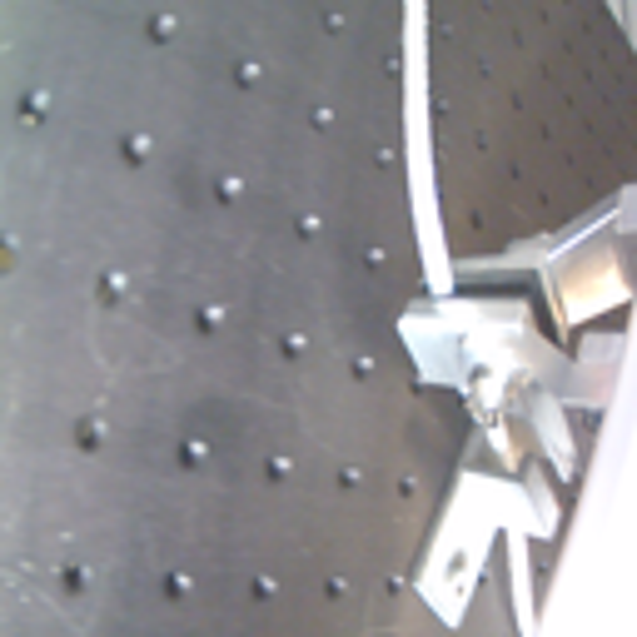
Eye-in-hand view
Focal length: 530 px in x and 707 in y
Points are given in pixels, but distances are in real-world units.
Measure the straight-line distance from the spot at x=126, y=430 to the spot at x=171, y=151.

About 49 mm.

If I'm looking through this camera, how far away is the spot at x=495, y=241?

That's 193 mm.

Relative to the camera, is the spot at x=480, y=221 nearer than the spot at x=126, y=430? Return a boolean.

False

Depth of the spot at x=121, y=325 from the viewer?

112 mm.

